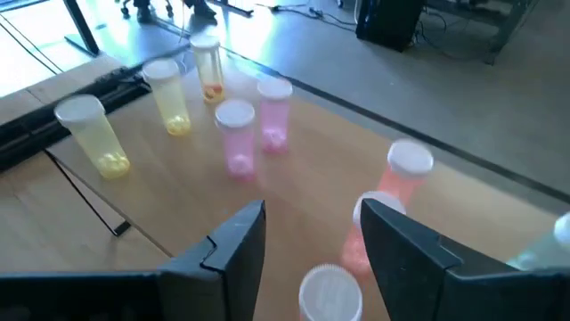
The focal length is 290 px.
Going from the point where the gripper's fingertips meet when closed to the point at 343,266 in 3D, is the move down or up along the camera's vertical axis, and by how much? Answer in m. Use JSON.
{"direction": "down", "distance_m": 0.051}

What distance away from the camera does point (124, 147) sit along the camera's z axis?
9.75 inches

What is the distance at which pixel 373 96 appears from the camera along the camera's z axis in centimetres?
197.9

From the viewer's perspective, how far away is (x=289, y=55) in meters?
2.275

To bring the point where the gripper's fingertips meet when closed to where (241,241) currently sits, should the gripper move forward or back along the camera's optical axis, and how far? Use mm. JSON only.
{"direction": "back", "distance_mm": 38}

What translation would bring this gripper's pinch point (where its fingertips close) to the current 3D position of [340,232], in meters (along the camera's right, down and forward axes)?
(0.025, 0.033, 0.098)

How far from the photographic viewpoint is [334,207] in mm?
220

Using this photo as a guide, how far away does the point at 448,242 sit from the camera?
7.1 cm

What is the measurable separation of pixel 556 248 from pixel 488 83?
2.559 m

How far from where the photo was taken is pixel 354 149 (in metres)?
0.263

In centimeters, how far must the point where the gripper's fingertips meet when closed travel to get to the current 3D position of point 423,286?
4.8

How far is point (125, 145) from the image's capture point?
249mm

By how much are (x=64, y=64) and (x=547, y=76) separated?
370.8cm

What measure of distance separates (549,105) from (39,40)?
3.823 m

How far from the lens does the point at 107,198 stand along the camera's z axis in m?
0.214

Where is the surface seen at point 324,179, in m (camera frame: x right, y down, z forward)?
(0.028, 0.016, 0.237)

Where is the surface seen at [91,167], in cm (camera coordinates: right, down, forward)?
(-16.2, 0.5, 23.3)

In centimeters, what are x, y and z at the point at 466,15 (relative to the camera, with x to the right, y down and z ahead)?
(149.8, -123.8, 244.8)

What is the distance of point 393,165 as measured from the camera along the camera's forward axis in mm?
174

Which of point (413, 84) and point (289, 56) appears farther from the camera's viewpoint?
point (289, 56)

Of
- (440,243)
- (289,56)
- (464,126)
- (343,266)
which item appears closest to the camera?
(440,243)

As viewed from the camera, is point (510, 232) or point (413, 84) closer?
point (510, 232)

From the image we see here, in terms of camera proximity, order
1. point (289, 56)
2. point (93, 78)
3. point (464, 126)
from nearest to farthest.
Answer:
point (93, 78) → point (464, 126) → point (289, 56)

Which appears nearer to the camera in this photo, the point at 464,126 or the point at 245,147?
the point at 245,147

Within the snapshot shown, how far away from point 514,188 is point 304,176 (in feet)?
5.752

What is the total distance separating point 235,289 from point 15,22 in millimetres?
3414

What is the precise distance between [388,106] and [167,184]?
1.892 m
